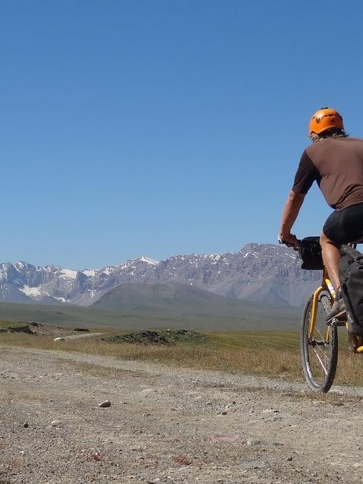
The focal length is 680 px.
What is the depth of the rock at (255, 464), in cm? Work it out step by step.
Endpoints: (240, 465), (267, 464)
Real size ≈ 17.9 cm
Size in pixels = √((267 - 240)² + (465 - 464)²) = 27 px
Distance from the camera = focal length × real size / size in pixels = 680 × 17.9 / 27 = 450.8 cm
